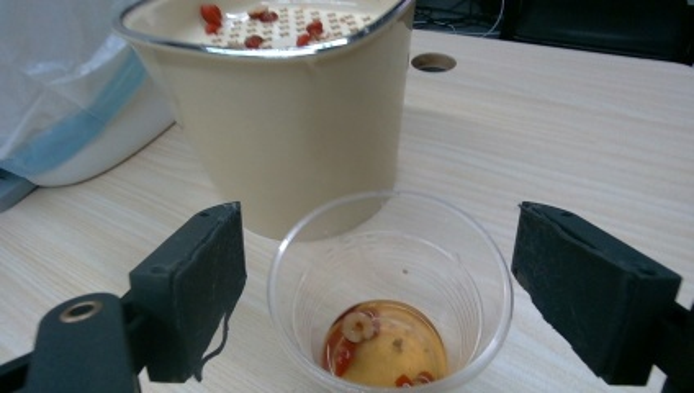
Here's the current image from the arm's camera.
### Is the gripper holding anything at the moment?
No, its fingers are open on either side of a clear cup and don't appear to be gripping it.

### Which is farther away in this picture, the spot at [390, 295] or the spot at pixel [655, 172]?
It's the spot at pixel [655, 172].

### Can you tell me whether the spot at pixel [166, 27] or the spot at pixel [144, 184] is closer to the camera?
The spot at pixel [166, 27] is in front.

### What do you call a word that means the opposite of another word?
An antonym

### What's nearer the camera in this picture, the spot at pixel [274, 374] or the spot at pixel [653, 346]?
The nearer one is the spot at pixel [653, 346].

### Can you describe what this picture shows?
An open black gripper is around a clear cup with some amber liquid and reddish bits in it, on a light wood-patterned table in front of a cream-coloured bin with red bits on top.

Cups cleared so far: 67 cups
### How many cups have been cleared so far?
So far, 67 cups have been cleared.

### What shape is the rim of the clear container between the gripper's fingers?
Its rim is round.

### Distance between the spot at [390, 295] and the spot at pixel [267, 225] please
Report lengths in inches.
It comes to 3.5 inches.

